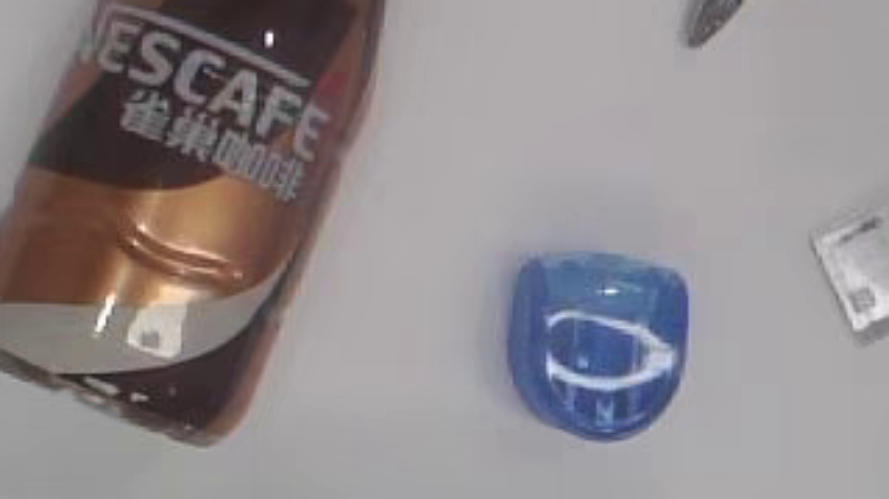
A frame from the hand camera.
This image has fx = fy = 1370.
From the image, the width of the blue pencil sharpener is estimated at 0.037 m.
